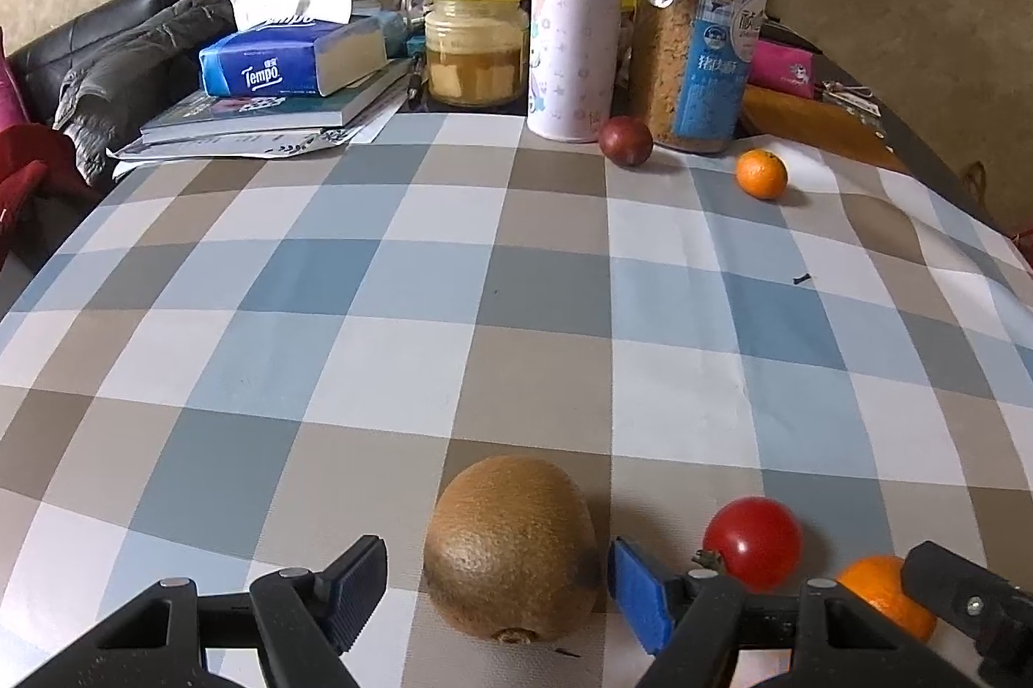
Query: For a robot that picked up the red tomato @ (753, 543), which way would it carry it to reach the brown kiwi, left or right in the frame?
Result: left
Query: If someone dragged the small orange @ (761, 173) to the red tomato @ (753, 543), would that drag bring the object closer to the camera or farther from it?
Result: closer
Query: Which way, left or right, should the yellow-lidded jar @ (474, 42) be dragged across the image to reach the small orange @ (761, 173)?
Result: right
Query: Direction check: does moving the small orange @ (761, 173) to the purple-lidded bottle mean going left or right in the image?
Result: left
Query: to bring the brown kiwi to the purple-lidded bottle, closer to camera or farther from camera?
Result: farther
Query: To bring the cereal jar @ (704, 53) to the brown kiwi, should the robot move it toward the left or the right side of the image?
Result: left
